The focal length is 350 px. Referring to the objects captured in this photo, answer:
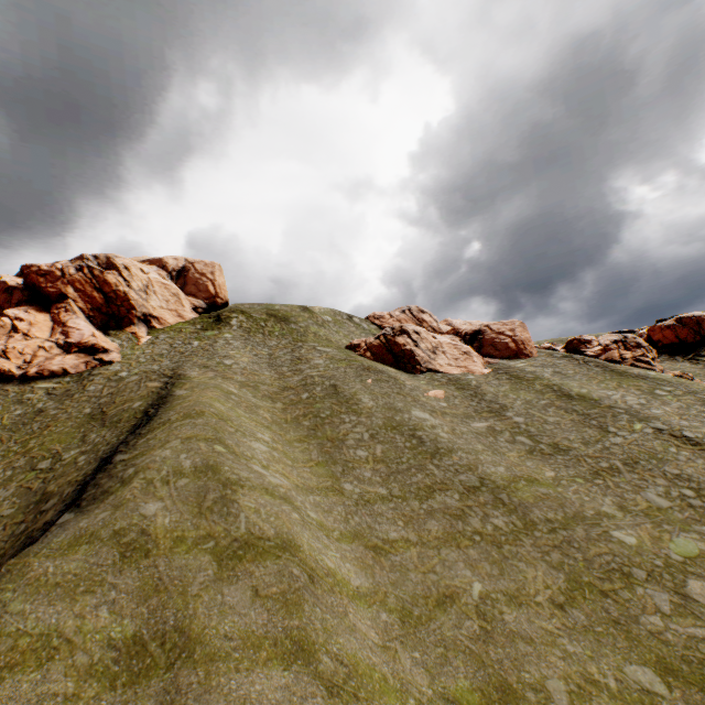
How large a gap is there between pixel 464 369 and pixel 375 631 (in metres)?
33.6

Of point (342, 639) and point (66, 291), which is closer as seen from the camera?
point (342, 639)

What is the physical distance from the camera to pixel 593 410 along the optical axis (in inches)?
1194

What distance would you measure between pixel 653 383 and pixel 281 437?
36.1 m

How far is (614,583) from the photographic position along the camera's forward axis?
15586mm

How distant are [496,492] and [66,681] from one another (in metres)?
19.7

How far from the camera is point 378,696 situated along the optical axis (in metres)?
10.3

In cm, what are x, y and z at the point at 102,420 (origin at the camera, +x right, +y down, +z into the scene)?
(-1961, 532, 2770)

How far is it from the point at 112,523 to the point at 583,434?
1192 inches

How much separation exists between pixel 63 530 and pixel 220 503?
18.2 ft

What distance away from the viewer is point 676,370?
43.5 metres

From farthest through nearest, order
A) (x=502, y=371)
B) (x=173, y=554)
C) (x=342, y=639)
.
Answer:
(x=502, y=371) > (x=173, y=554) > (x=342, y=639)

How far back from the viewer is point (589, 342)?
49.3m

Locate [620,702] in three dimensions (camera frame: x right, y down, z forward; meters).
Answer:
(8.72, 11.36, 11.45)

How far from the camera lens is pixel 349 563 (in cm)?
1515

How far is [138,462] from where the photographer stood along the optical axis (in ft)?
57.5

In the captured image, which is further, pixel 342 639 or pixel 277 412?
pixel 277 412

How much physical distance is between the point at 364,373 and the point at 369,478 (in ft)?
57.5

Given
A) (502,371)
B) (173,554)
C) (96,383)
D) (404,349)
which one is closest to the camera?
(173,554)

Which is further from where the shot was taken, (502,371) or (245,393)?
(502,371)

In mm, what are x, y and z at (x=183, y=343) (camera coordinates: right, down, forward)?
(-21091, -1168, 43969)

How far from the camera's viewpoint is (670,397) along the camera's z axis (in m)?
32.2

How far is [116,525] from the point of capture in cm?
1293
